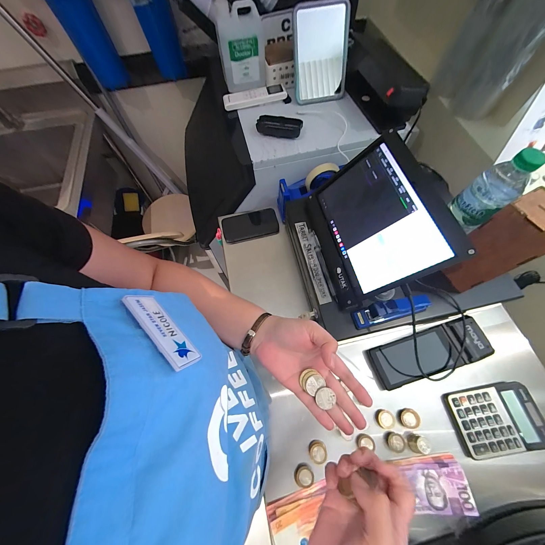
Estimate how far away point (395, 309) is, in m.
0.388
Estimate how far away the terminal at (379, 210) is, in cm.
41.7
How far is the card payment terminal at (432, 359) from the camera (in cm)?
45.7
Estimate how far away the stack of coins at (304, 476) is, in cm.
39.7
